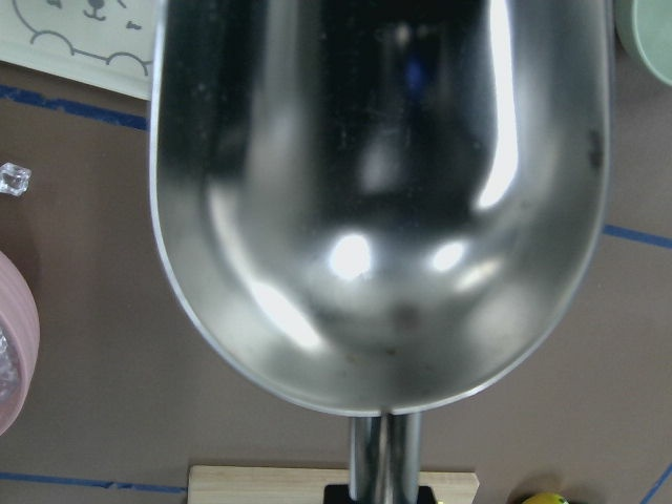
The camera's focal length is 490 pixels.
Question: Ranking pixel [133, 379] and pixel [509, 448] by distance from the camera, which comes out farther?
Answer: Pixel [509, 448].

Question: Ranking pixel [209, 41] and pixel [587, 421] by distance from the camera, which comes out farther?
Answer: Pixel [587, 421].

Question: Ranking pixel [245, 441] and pixel [356, 314] by distance from the camera, which comes out farther?
Answer: Pixel [245, 441].

